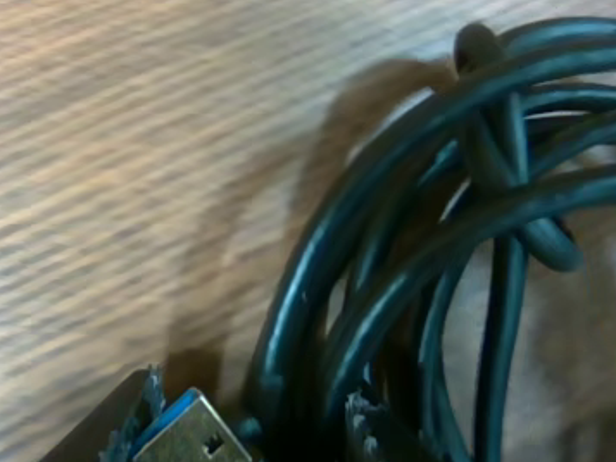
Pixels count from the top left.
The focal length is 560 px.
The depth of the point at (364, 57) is 11.7 centimetres.
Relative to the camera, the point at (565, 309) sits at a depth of 13.3 centimetres.
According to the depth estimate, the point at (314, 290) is 9.2 centimetres from the camera.
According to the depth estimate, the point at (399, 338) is 10.6 centimetres from the camera.
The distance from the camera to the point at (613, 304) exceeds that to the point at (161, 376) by 4.0 centimetres.
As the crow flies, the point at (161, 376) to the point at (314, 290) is 3.2 centimetres.
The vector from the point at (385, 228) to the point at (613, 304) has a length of 7.5 centimetres.
